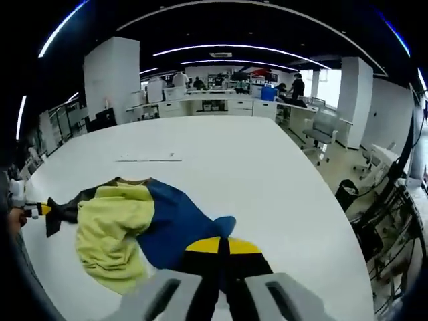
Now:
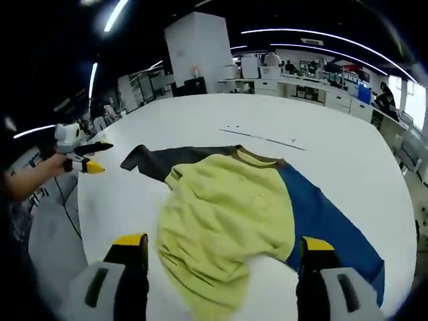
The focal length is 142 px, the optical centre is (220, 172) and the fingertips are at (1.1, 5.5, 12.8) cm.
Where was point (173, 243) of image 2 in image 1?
[88, 254]
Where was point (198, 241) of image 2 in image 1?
[99, 247]
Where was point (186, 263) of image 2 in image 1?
[100, 264]
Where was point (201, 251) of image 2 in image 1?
[103, 253]
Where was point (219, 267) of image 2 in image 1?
[115, 257]
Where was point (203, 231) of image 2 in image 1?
[99, 240]
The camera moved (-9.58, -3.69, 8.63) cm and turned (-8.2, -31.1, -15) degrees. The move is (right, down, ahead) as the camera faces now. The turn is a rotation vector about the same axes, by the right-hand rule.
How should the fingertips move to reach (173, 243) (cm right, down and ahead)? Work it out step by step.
Match in image 1: (88, 254)
Lens distortion: too large to triangulate
Depth ≈ 18.5 cm
Right of the camera ≈ -7.1 cm
Down from the camera ≈ 10.8 cm
Offset = (right, down, depth) - fingertips = (-7.1, 10.8, 18.5) - (1.1, 5.5, 12.8) = (-8.2, 5.3, 5.7) cm
Between the fingers? no
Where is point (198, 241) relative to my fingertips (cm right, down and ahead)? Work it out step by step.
Match in image 1: (99, 247)
Lens distortion: too large to triangulate
Depth ≈ 18.6 cm
Right of the camera ≈ -3.2 cm
Down from the camera ≈ 10.0 cm
Offset = (right, down, depth) - fingertips = (-3.2, 10.0, 18.6) - (1.1, 5.5, 12.8) = (-4.3, 4.5, 5.8) cm
Between the fingers? no
